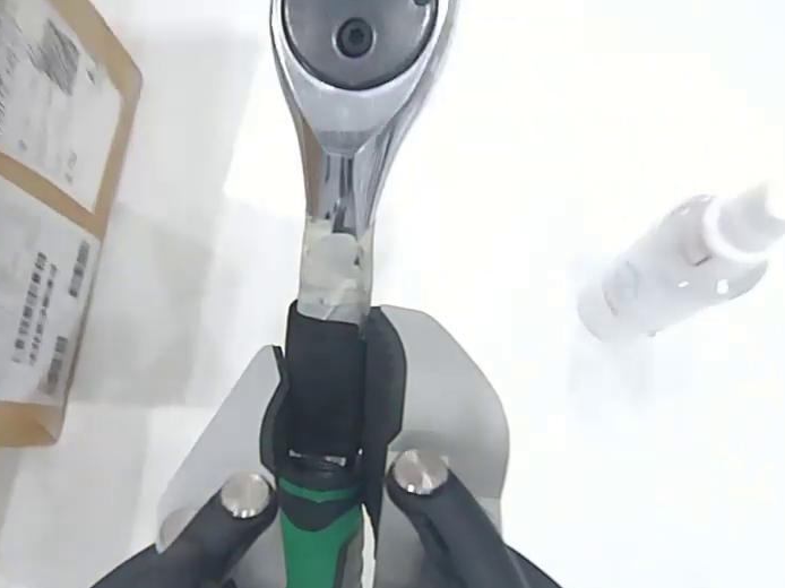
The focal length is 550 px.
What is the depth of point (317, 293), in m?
0.11
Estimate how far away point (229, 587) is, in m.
0.08
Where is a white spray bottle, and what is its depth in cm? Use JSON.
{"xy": [683, 269], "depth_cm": 19.4}
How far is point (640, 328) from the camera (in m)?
0.26
